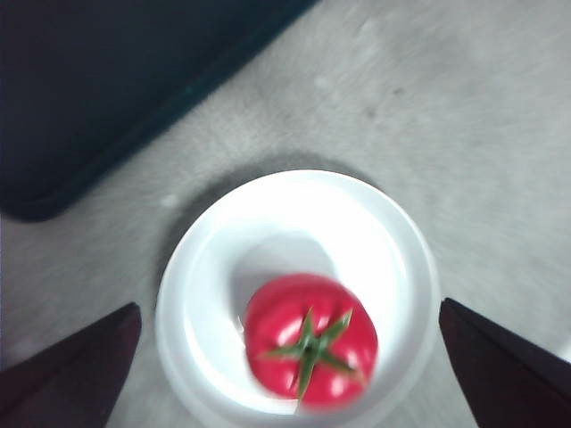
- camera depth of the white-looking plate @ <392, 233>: 28.0 centimetres
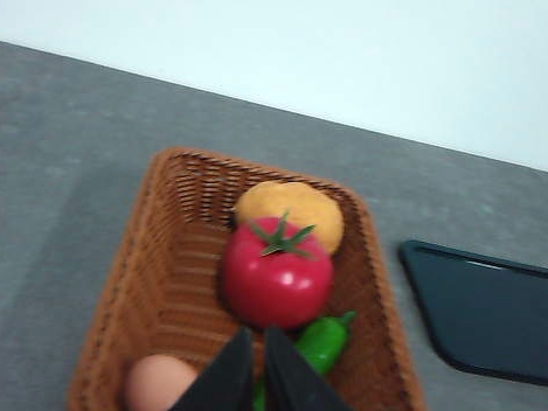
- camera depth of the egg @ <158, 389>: 28.5 centimetres
